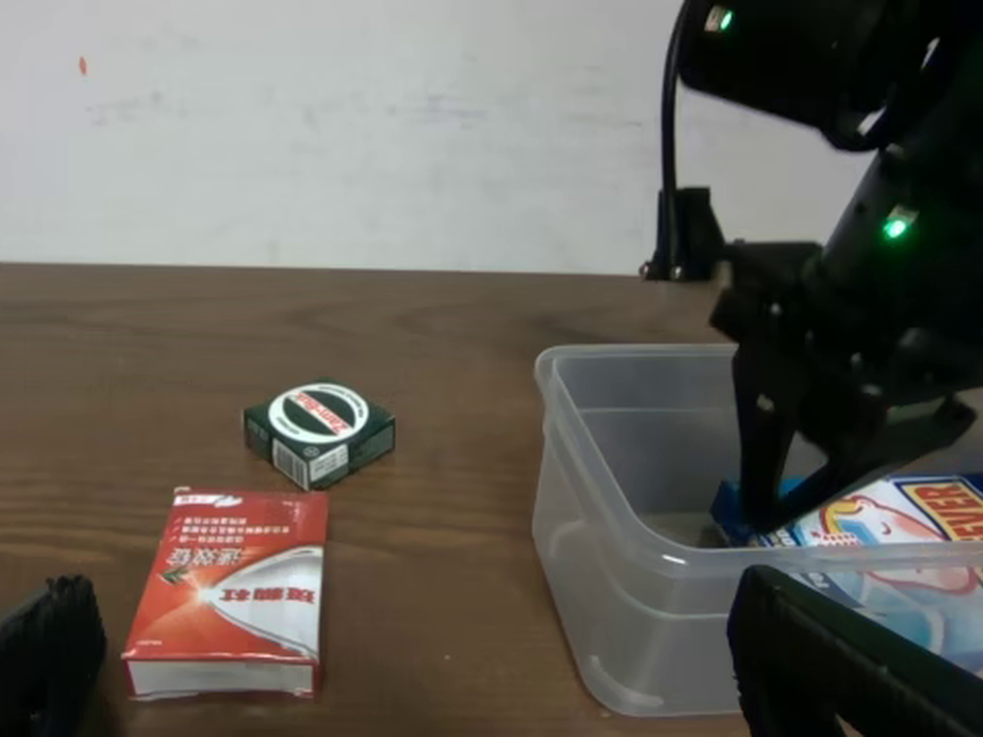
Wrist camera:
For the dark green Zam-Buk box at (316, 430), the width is 0.068 metres.
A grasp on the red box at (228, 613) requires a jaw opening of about 0.070 metres.
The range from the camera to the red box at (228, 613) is 0.255 metres.
